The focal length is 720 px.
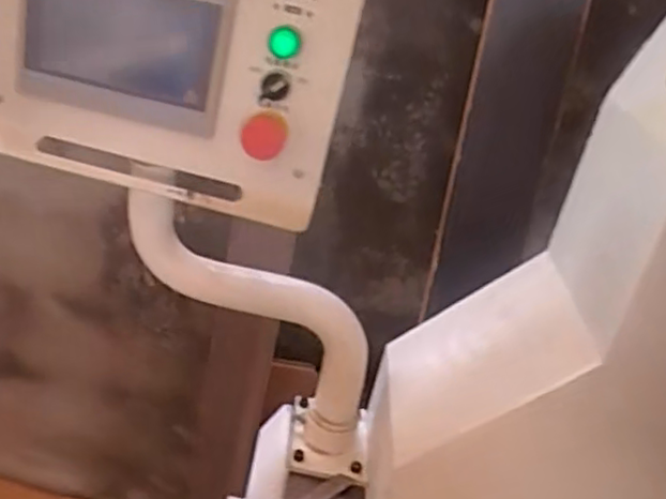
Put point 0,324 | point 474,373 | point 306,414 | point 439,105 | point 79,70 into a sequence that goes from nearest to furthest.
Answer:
1. point 79,70
2. point 474,373
3. point 306,414
4. point 439,105
5. point 0,324

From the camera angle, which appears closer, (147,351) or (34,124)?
(34,124)

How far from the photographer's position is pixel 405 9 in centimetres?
112.9

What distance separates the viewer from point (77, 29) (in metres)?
0.638

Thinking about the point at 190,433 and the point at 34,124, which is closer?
the point at 34,124

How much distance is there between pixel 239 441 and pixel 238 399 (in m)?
0.121

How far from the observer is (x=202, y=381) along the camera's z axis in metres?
1.499

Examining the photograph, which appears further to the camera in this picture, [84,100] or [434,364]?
[434,364]

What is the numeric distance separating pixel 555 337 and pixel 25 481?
143.8 centimetres

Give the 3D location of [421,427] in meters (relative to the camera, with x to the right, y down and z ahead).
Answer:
(0.084, 0.174, 0.732)

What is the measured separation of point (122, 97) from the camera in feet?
2.171

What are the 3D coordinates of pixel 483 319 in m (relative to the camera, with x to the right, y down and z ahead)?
(0.158, 0.074, 0.805)

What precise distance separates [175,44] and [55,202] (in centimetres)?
70.7

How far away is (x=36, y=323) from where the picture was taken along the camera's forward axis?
143.8 centimetres

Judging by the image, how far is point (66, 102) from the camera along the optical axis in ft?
2.199

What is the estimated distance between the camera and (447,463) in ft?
2.289

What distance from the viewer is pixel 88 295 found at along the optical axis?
138.3 centimetres

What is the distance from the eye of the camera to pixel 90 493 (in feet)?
5.541

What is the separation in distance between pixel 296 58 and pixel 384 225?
716mm

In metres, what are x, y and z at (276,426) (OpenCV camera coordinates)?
(-0.071, 0.216, 0.889)

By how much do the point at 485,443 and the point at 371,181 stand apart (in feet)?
2.169

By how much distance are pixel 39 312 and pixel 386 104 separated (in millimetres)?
810

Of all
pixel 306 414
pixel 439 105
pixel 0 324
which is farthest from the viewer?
pixel 0 324
